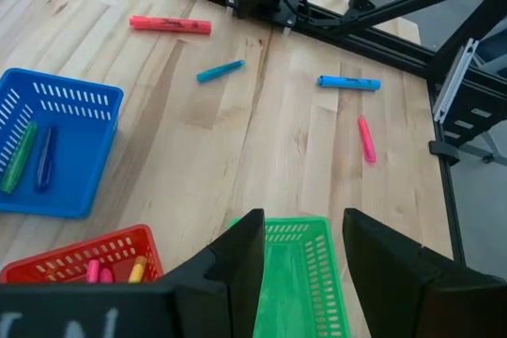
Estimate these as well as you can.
Estimate the straight-line distance from the gripper tips to the blue basket near <72, 104>. Answer in a sentence.
The fingertips are 36.5 cm from the blue basket near <72, 104>.
alignment move for the red basket near <55, 267>? Answer in a sentence.
Shift it 21.0 cm to the left and 11.6 cm down.
how far is the hand from the green marker at the finger tips
Tell me briefly.
About 35.0 cm straight-line.
The green basket near <301, 303>: how far in front of the fingers, along the direction the hand points? Tell me briefly.
Around 17.7 cm forward.
how far do the fingers have to go forward to get to the red basket near <55, 267>
Tell me briefly.
Approximately 12.6 cm.
